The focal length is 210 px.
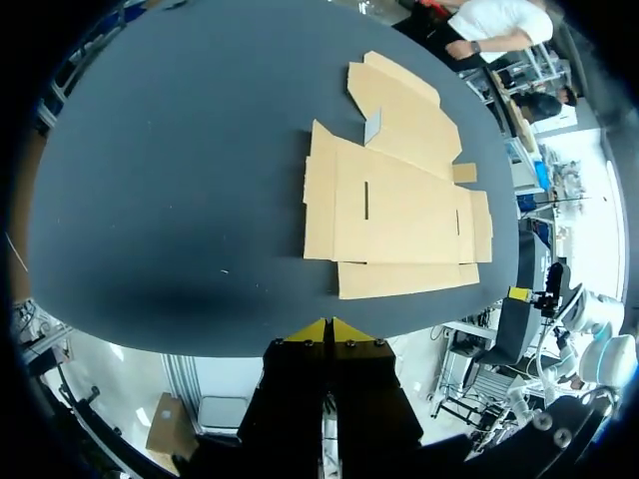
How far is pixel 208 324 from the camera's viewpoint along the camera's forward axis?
16.0cm

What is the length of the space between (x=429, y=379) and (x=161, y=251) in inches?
76.95

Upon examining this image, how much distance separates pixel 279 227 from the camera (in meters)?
0.191

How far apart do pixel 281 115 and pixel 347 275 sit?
0.186 meters

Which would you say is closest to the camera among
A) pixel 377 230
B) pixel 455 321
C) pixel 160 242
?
pixel 160 242

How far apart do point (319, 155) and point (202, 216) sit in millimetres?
124

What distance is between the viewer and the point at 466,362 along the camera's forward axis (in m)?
1.152

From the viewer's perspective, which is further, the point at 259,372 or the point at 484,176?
the point at 259,372

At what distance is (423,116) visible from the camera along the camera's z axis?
293mm

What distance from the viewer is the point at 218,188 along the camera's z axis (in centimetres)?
16.8

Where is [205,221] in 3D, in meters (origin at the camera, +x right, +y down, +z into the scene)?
(-0.110, -0.023, 0.163)

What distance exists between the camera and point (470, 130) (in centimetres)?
37.8

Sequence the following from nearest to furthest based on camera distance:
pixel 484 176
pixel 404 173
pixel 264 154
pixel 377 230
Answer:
pixel 264 154, pixel 377 230, pixel 404 173, pixel 484 176

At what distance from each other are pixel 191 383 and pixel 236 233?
989 mm

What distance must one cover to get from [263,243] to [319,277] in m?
0.065

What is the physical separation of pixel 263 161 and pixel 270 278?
0.113 m

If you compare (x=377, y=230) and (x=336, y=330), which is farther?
(x=377, y=230)

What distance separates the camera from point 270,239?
18.8cm

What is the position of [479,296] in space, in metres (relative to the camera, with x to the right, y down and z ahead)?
(0.320, 0.107, 0.353)

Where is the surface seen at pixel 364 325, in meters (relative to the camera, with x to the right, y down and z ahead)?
(0.042, 0.091, 0.228)

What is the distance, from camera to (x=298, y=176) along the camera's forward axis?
0.200 m

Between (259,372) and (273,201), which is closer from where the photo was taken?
(273,201)

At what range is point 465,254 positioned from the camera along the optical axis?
1.049ft
